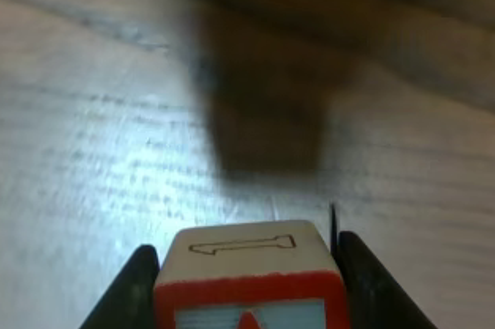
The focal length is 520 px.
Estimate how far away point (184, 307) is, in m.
0.070
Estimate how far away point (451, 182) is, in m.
0.126
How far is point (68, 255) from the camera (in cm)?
13.8
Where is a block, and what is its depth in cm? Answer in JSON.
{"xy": [250, 298], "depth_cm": 6.9}
